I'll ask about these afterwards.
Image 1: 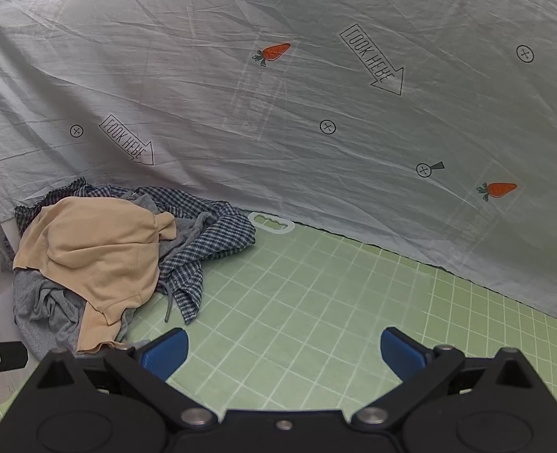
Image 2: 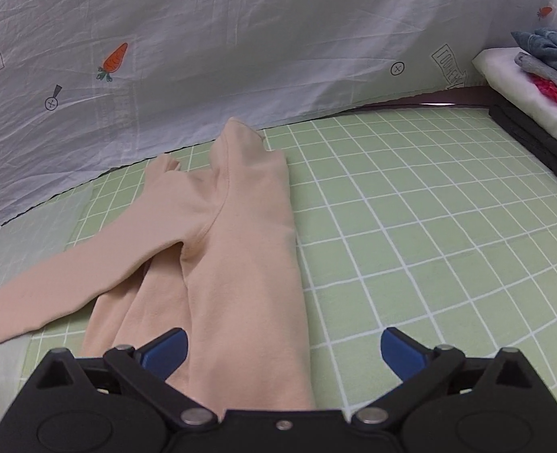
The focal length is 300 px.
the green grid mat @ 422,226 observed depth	25.5 centimetres
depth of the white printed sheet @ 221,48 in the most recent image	39.0 centimetres
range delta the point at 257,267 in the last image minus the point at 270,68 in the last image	-22.2 centimetres
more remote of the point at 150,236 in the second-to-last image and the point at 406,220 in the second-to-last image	the point at 406,220 in the second-to-last image
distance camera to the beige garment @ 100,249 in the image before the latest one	37.6 centimetres
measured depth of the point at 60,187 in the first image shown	49.1 centimetres
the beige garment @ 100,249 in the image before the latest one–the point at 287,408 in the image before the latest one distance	33.0 centimetres
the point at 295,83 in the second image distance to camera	44.0 centimetres
